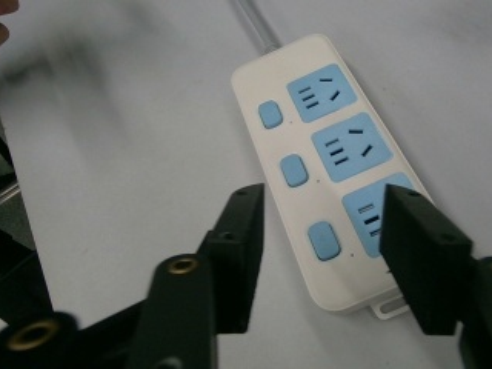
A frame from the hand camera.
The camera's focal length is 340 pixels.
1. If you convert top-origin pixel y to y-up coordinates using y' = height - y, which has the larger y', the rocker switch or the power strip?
The power strip.
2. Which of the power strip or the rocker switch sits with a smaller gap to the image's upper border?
The power strip.
